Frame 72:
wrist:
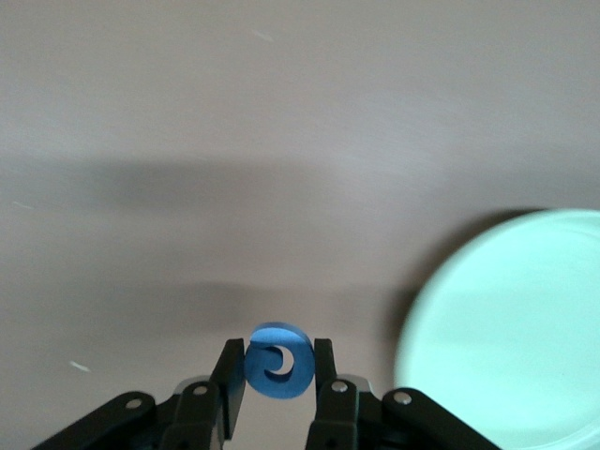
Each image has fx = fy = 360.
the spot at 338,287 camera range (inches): 9.4
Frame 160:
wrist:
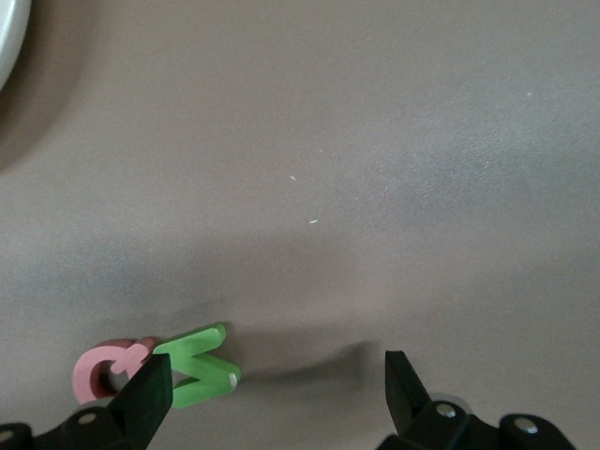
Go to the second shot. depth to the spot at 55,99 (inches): 6.5
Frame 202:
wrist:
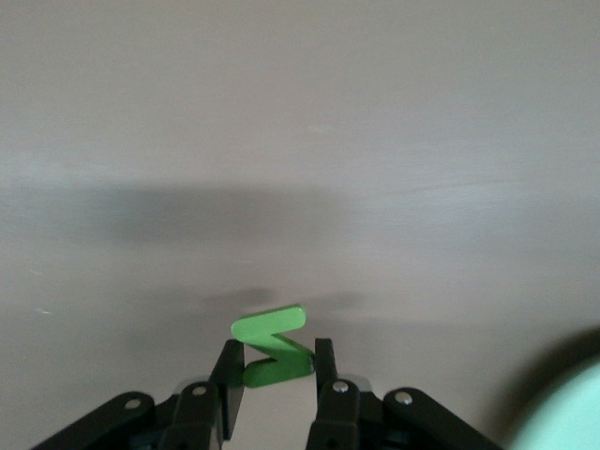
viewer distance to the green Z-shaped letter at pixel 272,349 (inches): 5.7
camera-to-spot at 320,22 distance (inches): 7.4
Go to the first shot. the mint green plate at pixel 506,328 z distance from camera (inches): 9.6
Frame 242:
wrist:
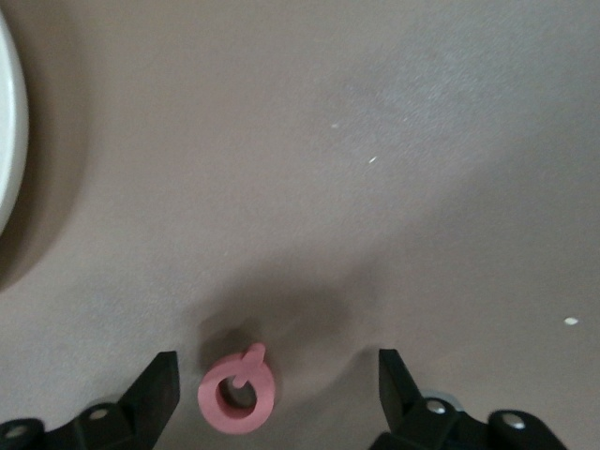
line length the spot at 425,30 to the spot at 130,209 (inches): 5.9
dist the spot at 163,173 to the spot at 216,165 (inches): 0.9
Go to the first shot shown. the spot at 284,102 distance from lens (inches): 8.6
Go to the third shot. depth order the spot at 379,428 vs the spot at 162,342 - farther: spot at 162,342
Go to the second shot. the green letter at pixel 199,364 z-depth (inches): 6.3
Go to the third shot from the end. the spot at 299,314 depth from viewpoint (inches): 6.5
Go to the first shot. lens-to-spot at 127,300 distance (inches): 9.2
